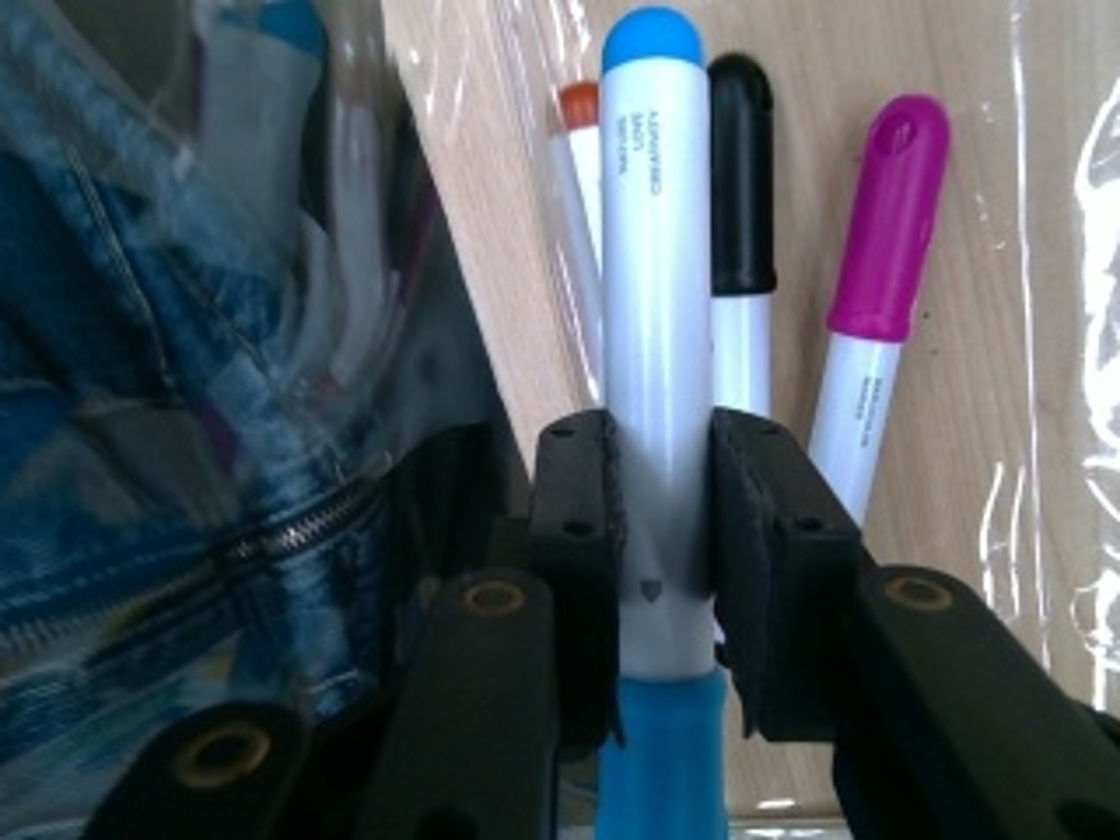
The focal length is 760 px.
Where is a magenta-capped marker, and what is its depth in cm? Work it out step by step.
Position in the image: (897, 201)
Edge pixels: (865, 339), (919, 96)
Size in pixels = sqrt((919 - 865)**2 + (339 - 96)**2) = 249 px
Actual size ~ 4.7 cm
Distance = focal length * actual size / size in pixels = 760 * 4.7 / 249 = 14.3 cm
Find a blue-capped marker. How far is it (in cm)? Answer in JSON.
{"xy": [659, 768], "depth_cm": 9.9}
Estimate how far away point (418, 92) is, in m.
0.170
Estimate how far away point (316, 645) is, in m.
0.231
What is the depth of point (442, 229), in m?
0.182
